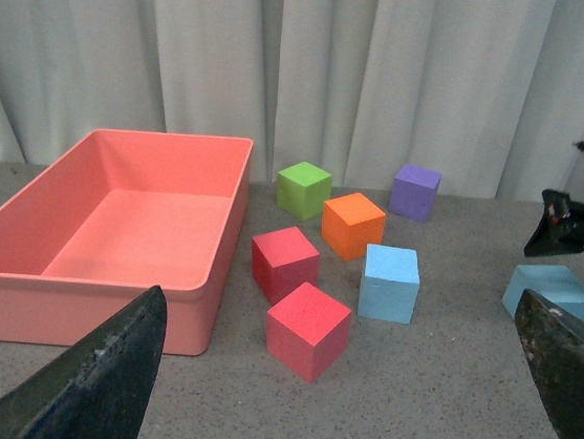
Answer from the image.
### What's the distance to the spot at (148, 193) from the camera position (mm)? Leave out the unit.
679

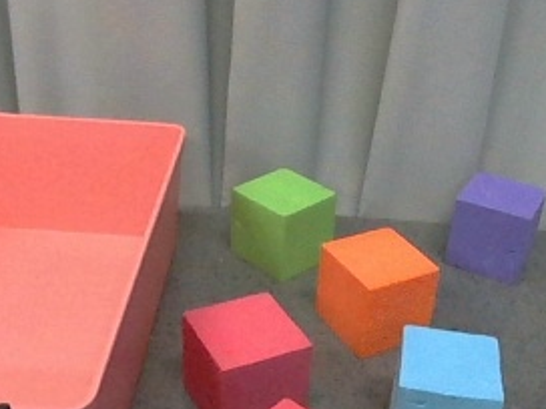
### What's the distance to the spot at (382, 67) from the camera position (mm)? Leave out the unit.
689

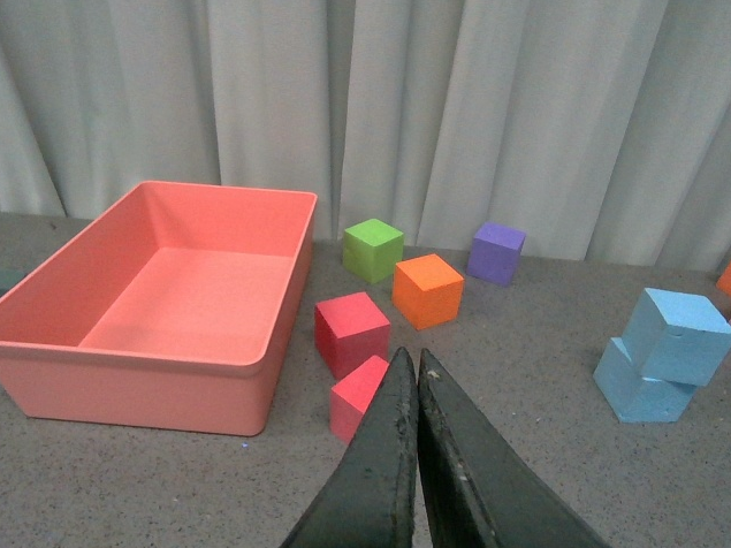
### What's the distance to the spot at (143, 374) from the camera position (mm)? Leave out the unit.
362

